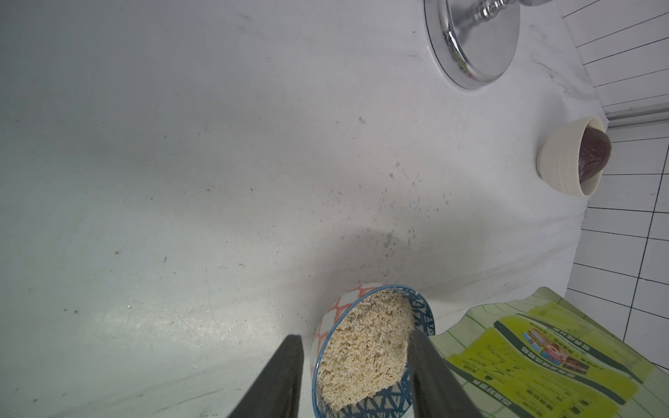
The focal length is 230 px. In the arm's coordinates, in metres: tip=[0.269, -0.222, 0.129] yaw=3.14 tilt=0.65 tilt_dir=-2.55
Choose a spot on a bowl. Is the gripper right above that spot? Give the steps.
Bowl: at (558, 153)
Spot straight below the gripper: (272, 262)
Gap right in the image: about 0.405 m
Gap up in the image: about 0.097 m
Image right, in the arm's axes = (cos(yaw), sin(yaw)) = (cos(3.14), sin(3.14)) = (-1.000, 0.002)
Image up, in the arm's axes = (-sin(yaw), cos(yaw)) = (-0.002, -1.000)
Move = gap right * image right + gap up * image up = 0.405 * (-1.000, 0.002) + 0.097 * (-0.002, -1.000) = (-0.405, -0.096) m
Target = tip + move = (0.269, -0.222) + (-0.405, -0.096) = (-0.136, -0.318) m
Length of the move = sqrt((-0.405)^2 + (-0.096)^2) = 0.416 m
Lined up (within 0.02 m)? 0.416 >= 0.02, so no
